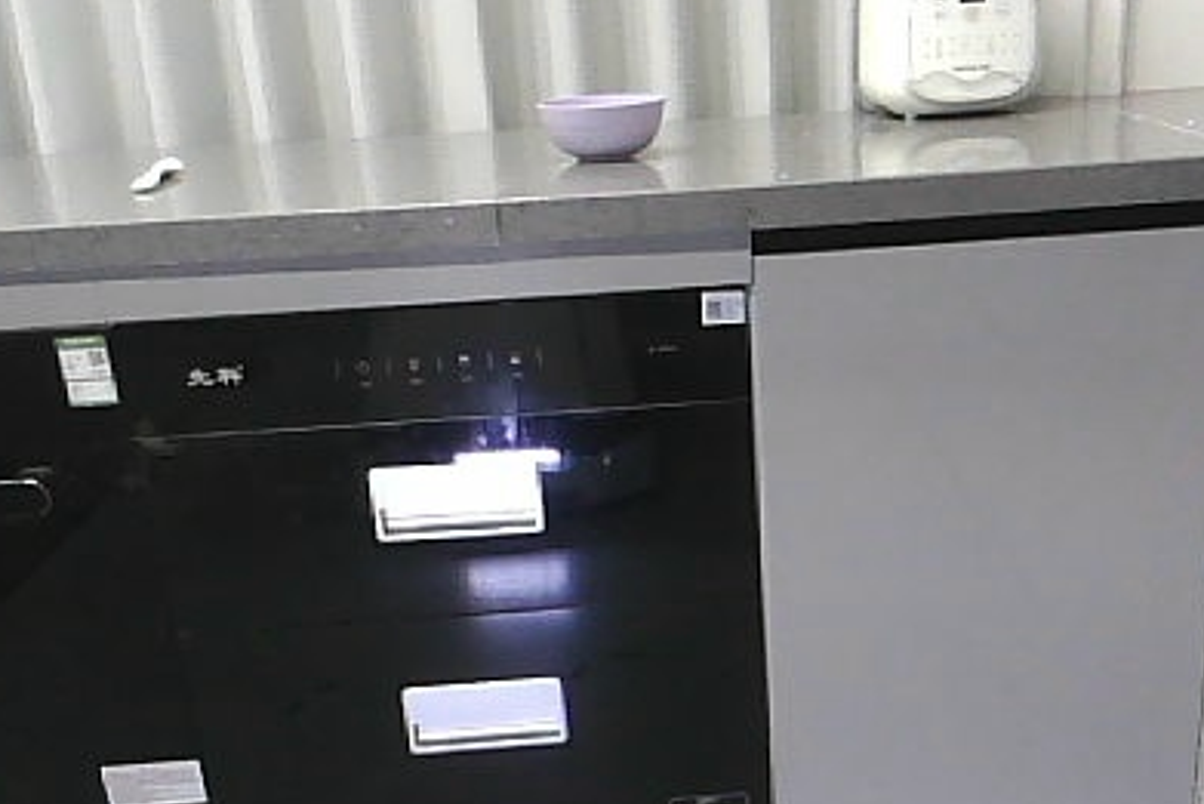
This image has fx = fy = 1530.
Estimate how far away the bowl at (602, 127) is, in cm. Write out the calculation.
True span ≈ 11.5 cm
Edge pixels: (546, 127), (660, 127)
Span in pixels = 660 - 546 = 114 px
Distance from the camera = focal length × true span / span in pixels = 1530 × 11.5 / 114 = 154.3 cm
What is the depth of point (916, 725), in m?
1.621
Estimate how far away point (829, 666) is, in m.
1.586
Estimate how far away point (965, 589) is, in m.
1.558
